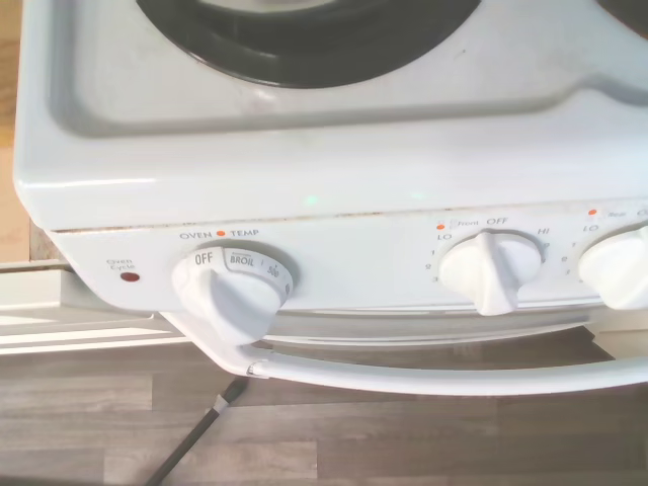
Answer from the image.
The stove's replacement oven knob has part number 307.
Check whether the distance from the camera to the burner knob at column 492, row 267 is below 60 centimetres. yes
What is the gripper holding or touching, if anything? No gripper can be seen in the photo, and nothing is visibly being held.
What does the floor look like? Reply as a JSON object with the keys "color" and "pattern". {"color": "grey-brown", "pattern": "wood planks"}
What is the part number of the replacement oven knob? Part number 307
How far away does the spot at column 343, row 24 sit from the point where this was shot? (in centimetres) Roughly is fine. approx. 27 centimetres
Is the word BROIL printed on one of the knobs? Yes, it is.
